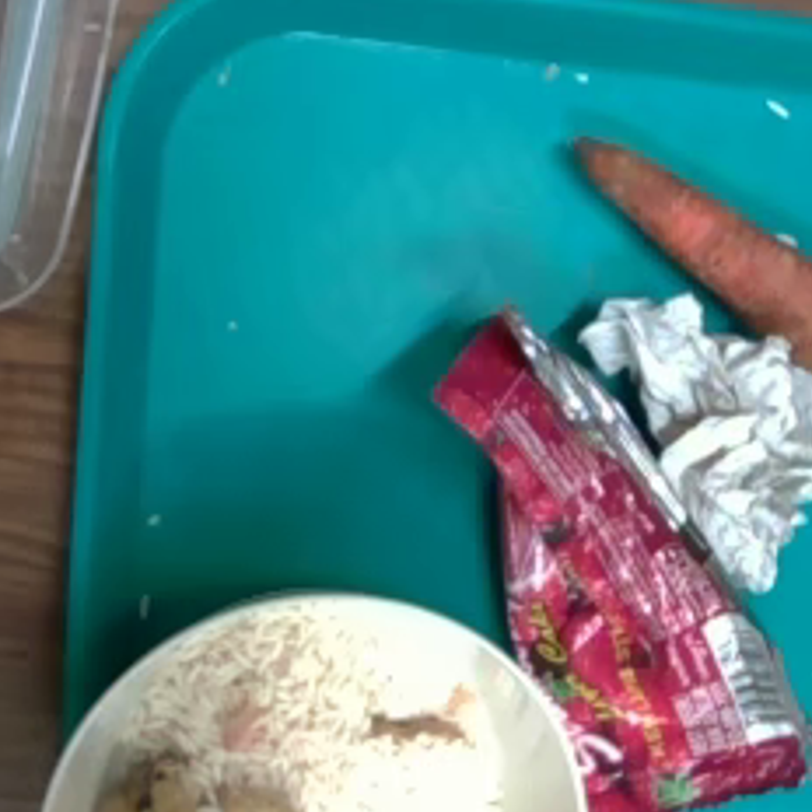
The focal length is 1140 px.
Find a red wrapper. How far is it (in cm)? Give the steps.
Position in the image: (642, 645)
Endpoints: (503, 316), (714, 804)
Size in pixels = sqrt((714 - 503)^2 + (804 - 316)^2) = 532 px
Physical size: about 12.7 cm
Depth = focal length * physical size / size in pixels = 1140 * 12.7 / 532 = 27.2 cm
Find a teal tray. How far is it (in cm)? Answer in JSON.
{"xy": [344, 197], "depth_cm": 27.8}
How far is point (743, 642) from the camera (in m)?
0.260
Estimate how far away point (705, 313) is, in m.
0.295
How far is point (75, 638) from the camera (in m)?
0.263
